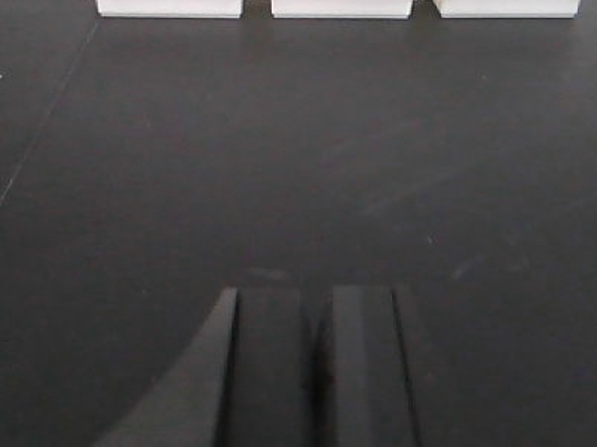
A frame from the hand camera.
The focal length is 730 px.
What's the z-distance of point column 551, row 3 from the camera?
66.6 centimeters
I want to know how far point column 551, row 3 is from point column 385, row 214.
37.5 centimeters
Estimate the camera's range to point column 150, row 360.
32.0 centimeters
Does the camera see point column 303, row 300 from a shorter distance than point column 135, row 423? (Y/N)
N
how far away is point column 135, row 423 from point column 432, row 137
42.3 centimeters
